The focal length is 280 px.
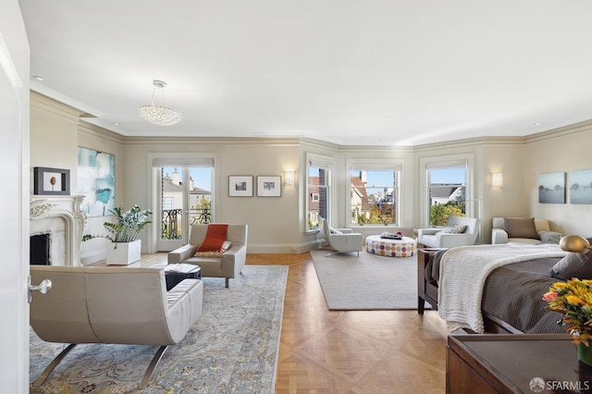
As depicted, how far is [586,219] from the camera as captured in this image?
502cm

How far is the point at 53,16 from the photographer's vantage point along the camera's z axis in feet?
7.25

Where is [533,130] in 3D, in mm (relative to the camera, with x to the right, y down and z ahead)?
(4934, -1375, 5836)

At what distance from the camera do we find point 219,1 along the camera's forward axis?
6.70 feet

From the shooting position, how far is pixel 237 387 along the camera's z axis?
6.27ft

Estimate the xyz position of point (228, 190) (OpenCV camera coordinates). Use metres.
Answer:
(-1.51, -0.16, 6.32)

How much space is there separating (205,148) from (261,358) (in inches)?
200

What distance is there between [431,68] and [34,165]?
5.23 m

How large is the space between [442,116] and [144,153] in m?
6.17

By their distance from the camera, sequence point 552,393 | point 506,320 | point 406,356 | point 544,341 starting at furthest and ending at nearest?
point 406,356, point 506,320, point 544,341, point 552,393

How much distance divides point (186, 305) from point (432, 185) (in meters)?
6.74

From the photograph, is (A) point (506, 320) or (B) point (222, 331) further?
(B) point (222, 331)

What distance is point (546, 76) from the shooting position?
3.26 metres

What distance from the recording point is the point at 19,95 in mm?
1023

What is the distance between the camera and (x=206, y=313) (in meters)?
3.10

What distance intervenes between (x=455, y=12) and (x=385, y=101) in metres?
1.99

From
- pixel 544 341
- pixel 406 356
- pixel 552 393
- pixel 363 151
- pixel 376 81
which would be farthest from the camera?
pixel 363 151

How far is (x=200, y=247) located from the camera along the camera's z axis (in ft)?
13.9

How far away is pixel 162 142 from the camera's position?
6340 mm

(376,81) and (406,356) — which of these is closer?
(406,356)

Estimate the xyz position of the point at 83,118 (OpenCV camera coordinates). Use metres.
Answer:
(-3.82, -1.41, 5.05)

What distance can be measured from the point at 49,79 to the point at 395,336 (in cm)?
486

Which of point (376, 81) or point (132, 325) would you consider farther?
point (376, 81)
